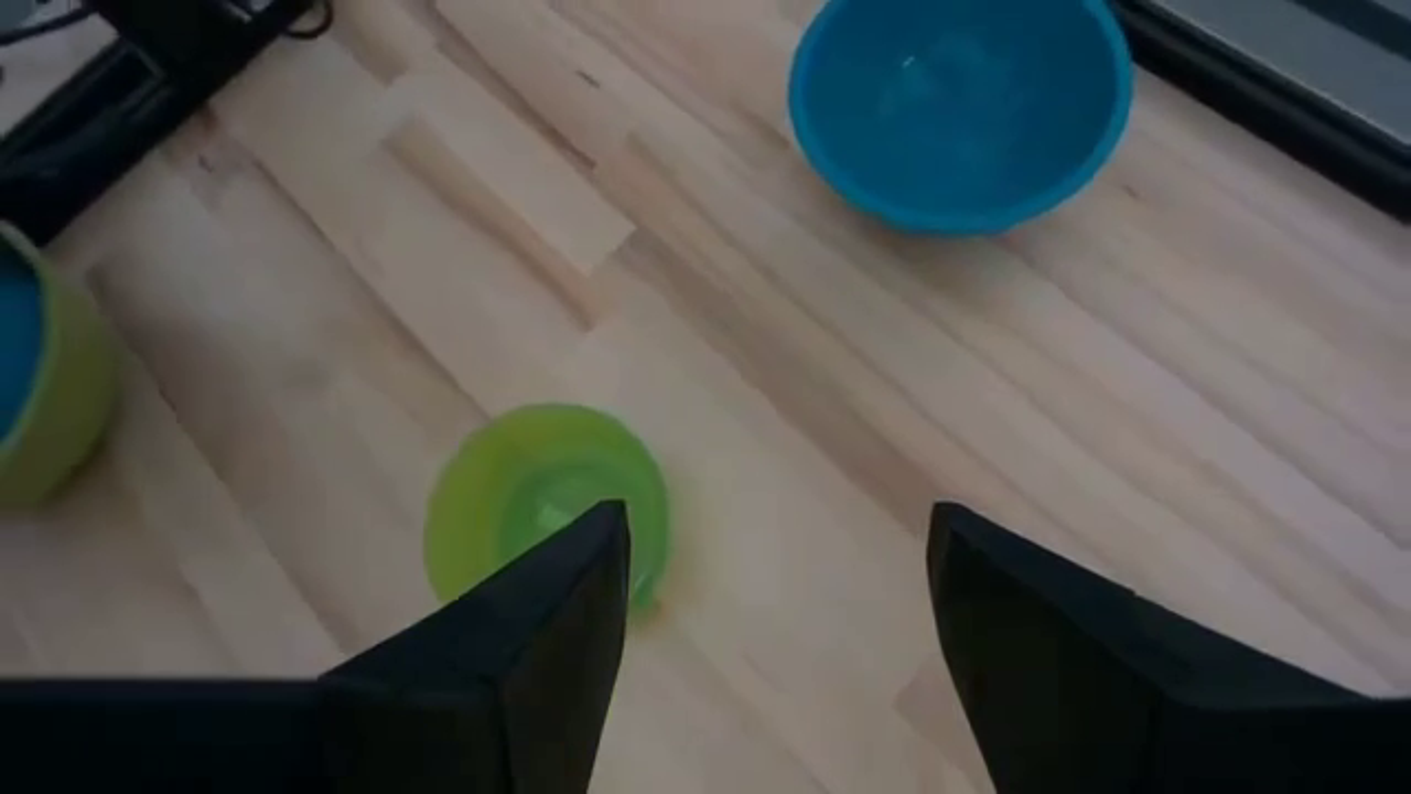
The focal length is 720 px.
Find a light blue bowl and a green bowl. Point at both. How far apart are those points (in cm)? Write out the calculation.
Light blue bowl: pixel (957, 95), depth ≈ 38.6 cm
Green bowl: pixel (556, 459), depth ≈ 38.3 cm
Gap in the image plane ≈ 29.2 cm
Depth gap = 38.6 - 38.3 = 0.3 cm
Total distance = √(gap in the image plane² + depth gap²) = √(29.2² + 0.3²) = 29.2 cm
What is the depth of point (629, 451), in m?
0.367
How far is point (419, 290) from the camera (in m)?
0.427
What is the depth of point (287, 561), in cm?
39.5
